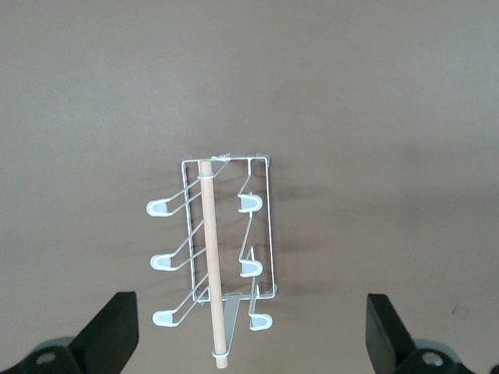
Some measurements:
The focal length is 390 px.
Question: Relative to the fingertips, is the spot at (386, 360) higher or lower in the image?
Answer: lower

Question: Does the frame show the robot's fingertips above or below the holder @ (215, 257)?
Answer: below

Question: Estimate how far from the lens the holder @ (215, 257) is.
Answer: 44.4 centimetres

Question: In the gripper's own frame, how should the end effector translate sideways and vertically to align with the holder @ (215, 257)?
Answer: 6.0 centimetres left; 6.2 centimetres down

